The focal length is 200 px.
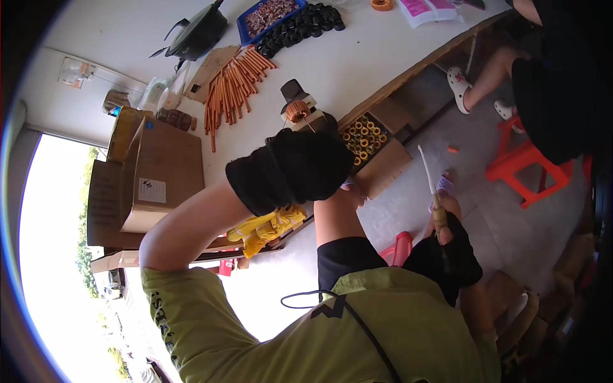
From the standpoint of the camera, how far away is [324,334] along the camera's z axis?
180mm

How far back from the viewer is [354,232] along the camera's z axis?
528 mm

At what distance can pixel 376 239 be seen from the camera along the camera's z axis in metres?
0.952

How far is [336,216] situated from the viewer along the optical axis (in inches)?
20.88

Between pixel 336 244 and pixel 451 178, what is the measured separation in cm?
72.8

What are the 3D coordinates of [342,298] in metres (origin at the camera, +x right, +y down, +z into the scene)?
(0.051, 0.149, 0.239)

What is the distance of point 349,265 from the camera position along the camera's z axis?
43.3 cm

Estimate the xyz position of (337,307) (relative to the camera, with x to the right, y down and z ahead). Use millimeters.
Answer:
(40, 154, 222)

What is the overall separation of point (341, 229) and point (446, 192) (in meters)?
0.623

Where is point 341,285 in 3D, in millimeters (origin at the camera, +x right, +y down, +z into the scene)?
(79, 218, 406)

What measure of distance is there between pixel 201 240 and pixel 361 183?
30.33 inches

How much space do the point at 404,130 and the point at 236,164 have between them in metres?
0.912

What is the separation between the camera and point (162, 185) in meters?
0.356

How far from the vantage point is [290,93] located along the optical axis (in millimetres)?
295

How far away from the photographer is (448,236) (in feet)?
0.748

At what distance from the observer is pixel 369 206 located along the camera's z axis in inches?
38.29
